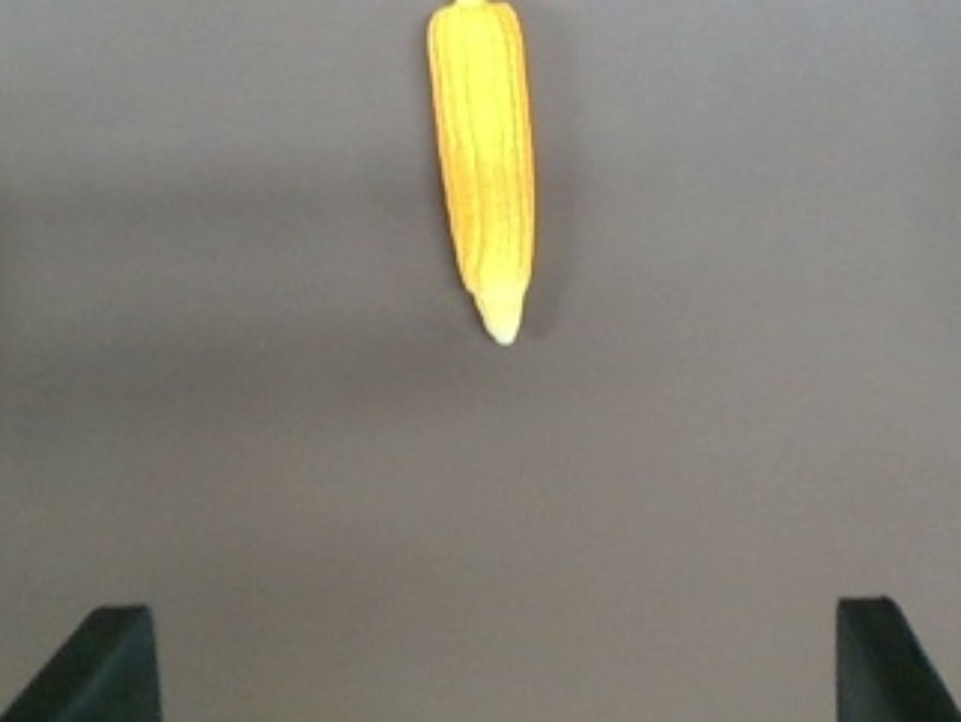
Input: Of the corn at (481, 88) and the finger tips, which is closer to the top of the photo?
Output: the corn at (481, 88)
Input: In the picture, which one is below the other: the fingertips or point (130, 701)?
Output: point (130, 701)
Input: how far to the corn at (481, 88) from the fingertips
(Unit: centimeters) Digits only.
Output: 43.3
